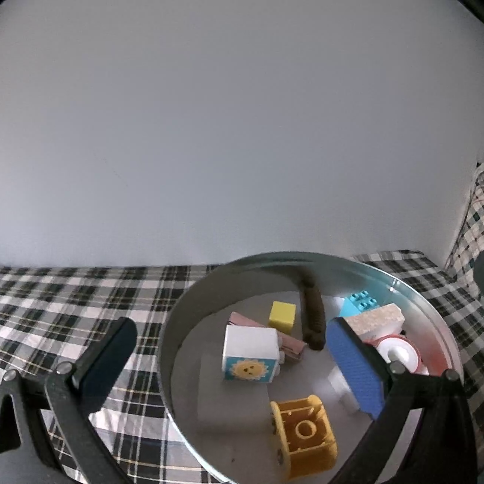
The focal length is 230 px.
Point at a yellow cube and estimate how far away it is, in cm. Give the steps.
Pixel: (283, 315)
Endpoints: (269, 314), (295, 320)
Size in pixels = √((295 - 269)² + (320 - 314)²) = 27 px
Actual size ≈ 2.6 cm
Depth = focal length × actual size / size in pixels = 230 × 2.6 / 27 = 22.1 cm
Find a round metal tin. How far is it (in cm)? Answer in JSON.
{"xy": [178, 335], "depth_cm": 19.1}
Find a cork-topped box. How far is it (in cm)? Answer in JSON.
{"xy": [375, 317], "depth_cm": 18.5}
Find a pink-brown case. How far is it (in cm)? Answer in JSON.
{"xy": [291, 344], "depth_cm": 17.2}
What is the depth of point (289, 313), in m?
0.219
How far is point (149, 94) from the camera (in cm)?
25.1
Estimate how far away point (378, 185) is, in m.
0.341
